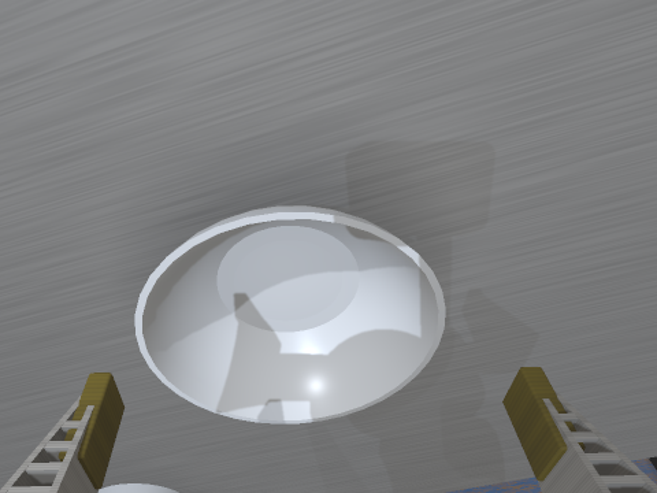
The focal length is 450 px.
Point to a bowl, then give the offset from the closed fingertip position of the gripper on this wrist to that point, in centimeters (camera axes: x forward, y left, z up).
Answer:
[289, 315], offset (11.4, 1.7, 0.2)

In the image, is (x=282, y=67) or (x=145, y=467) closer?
(x=282, y=67)

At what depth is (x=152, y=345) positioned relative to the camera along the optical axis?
0.195 metres

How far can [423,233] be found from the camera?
220mm

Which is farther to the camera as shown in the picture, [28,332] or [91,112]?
[28,332]

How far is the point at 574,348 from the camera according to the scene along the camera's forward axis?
286 millimetres

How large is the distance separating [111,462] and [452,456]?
0.837 ft

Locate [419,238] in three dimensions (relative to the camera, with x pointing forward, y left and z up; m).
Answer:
(0.222, -0.043, 0.004)

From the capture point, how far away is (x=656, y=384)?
318 millimetres

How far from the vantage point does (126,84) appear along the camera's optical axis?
0.162 meters

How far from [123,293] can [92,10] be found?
131 mm

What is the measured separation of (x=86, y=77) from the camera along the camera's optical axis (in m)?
0.158

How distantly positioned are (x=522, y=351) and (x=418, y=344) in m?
0.101

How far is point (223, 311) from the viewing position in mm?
229

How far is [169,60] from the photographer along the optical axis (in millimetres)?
159

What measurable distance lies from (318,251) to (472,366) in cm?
13.8

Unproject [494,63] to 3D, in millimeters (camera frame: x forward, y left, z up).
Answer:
(174, -61, 68)

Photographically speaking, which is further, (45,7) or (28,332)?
(28,332)
